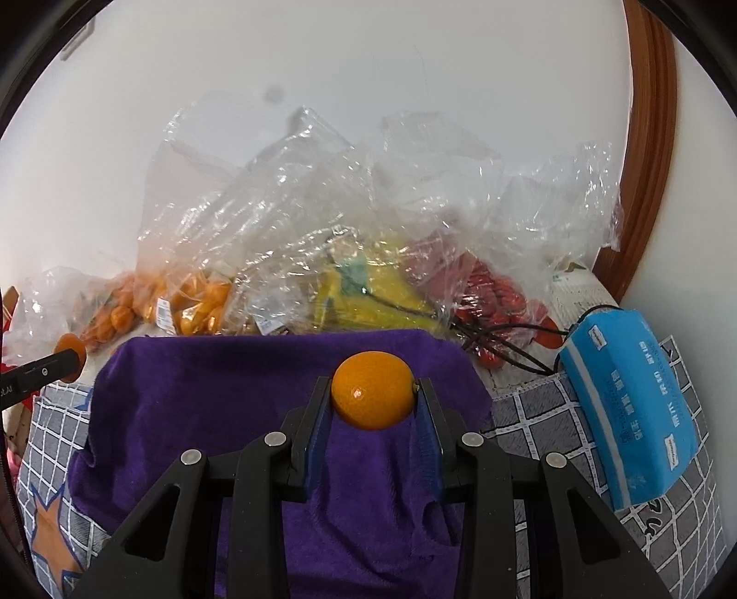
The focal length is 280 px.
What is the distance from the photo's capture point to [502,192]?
284 millimetres

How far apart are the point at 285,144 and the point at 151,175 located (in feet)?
0.472

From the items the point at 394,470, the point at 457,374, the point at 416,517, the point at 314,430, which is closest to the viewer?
the point at 314,430

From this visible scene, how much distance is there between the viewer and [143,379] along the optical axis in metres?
0.226

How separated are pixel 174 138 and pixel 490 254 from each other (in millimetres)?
316

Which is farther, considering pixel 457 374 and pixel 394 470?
pixel 457 374

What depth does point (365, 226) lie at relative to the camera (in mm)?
222

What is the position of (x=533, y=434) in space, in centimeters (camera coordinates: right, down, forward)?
(12.1, 9.2, 17.8)

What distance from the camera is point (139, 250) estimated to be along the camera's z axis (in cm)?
25.7

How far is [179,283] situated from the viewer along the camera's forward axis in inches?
11.12

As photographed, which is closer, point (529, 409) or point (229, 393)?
point (529, 409)

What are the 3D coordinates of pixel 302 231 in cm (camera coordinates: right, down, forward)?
(-6.6, -7.6, 25.0)

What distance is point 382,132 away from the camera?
0.255 metres

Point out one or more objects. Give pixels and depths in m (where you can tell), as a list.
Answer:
- blue tissue pack (636,406)
- smoother orange (373,396): 0.101 m

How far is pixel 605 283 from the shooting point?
14.29 inches

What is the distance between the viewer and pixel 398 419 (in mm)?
104

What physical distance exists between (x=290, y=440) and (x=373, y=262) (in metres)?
0.182
